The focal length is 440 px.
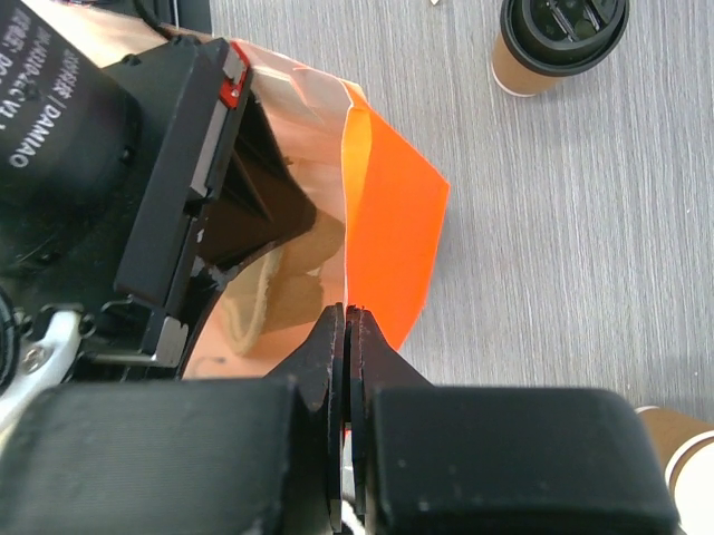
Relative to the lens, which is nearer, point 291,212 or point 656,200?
point 291,212

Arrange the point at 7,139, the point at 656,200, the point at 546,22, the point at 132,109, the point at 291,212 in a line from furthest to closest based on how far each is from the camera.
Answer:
the point at 656,200 → the point at 546,22 → the point at 291,212 → the point at 132,109 → the point at 7,139

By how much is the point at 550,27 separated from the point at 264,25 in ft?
0.85

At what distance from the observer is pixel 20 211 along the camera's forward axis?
0.09 m

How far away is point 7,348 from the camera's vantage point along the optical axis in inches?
3.62

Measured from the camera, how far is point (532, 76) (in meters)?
0.35

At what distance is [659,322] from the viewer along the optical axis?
1.350 feet

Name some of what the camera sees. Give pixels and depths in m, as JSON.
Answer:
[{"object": "black lid", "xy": [558, 33], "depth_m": 0.307}]

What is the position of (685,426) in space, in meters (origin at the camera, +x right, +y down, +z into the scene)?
(0.265, 0.129, 0.351)

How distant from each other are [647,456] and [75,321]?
10.0 centimetres

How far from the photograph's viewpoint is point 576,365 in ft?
1.37

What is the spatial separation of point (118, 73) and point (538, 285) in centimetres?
38.4

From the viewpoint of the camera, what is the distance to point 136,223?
0.09 meters

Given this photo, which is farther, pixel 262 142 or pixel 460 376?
pixel 460 376

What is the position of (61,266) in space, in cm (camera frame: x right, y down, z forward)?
(-6.7, 0.0, 9.7)

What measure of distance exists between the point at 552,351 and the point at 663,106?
0.826ft

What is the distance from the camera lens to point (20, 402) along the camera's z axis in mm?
88

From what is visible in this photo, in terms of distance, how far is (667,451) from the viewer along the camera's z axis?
0.34 meters
